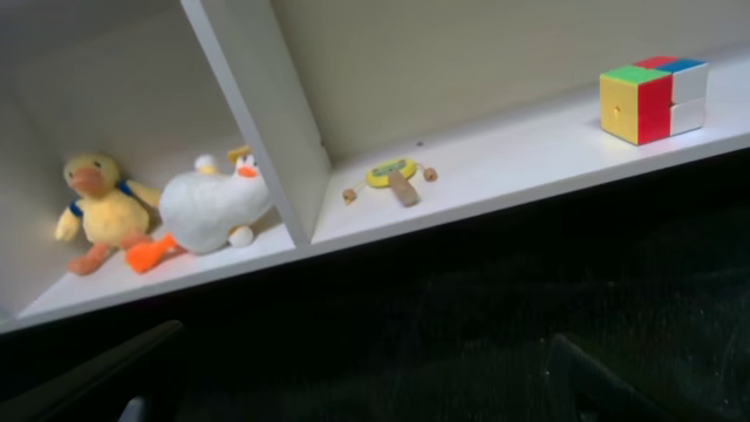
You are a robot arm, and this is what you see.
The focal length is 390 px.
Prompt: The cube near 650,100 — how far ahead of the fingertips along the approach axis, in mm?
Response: 219 millimeters

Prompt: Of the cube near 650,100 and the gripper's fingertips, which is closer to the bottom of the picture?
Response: the gripper's fingertips

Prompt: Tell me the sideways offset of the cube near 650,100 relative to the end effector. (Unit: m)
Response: 0.20 meters to the right

